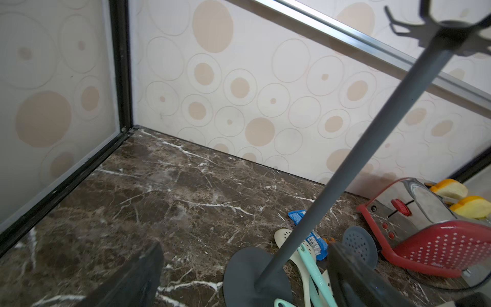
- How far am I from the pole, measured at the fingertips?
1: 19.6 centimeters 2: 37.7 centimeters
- 1
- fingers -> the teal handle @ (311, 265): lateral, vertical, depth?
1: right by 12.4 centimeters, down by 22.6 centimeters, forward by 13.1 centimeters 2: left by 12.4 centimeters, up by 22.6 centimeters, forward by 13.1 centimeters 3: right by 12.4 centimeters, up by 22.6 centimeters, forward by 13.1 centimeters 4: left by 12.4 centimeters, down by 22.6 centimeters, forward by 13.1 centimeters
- 1
